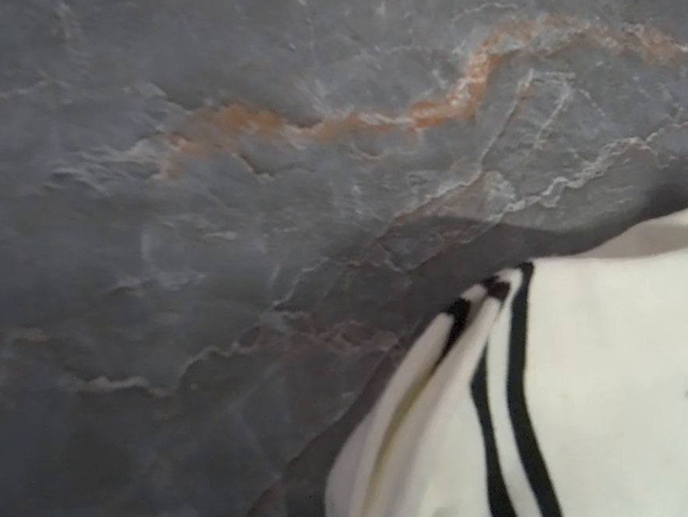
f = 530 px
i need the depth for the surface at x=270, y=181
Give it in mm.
106 mm

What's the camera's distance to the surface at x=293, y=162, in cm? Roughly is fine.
11 cm

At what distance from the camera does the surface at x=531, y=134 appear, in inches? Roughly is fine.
5 in

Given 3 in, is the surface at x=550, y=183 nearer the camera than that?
nope

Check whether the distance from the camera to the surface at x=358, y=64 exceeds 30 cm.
nope

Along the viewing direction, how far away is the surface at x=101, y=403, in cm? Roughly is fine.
9 cm

